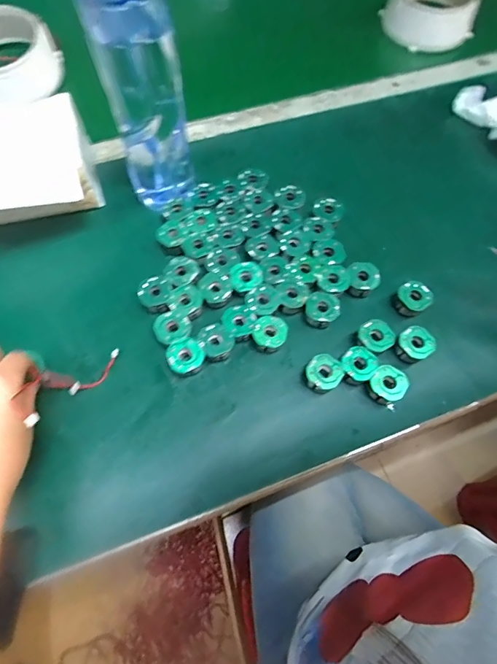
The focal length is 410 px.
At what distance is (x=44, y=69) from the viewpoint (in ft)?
1.725

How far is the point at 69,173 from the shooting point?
0.383 metres

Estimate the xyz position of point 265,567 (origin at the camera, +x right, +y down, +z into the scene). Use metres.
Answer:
(0.019, 0.262, 0.452)

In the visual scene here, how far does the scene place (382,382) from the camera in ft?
1.191

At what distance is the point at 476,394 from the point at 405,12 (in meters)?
0.718

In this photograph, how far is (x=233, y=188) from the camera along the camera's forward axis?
0.445 metres

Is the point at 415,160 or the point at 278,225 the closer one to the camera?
the point at 278,225

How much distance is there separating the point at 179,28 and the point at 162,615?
143.7 centimetres

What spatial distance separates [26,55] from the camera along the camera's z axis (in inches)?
19.90

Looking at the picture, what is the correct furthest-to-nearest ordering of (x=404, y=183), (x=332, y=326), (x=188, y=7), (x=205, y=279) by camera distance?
1. (x=188, y=7)
2. (x=404, y=183)
3. (x=332, y=326)
4. (x=205, y=279)

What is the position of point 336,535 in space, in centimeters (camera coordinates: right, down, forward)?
(9.9, 22.9, 45.9)

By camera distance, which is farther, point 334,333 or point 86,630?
point 86,630

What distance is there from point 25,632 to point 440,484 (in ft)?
3.459

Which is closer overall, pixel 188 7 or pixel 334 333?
pixel 334 333

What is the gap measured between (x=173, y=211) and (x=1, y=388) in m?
0.243

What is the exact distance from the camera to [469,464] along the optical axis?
3.575 feet

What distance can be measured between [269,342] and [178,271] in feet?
0.384

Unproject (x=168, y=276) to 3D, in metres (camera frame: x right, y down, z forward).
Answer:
(-0.077, -0.054, 0.391)

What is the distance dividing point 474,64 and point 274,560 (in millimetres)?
721

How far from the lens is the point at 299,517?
46.7 cm

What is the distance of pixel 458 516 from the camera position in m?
1.130

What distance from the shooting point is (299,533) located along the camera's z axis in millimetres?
463

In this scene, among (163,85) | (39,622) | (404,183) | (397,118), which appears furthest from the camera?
(39,622)
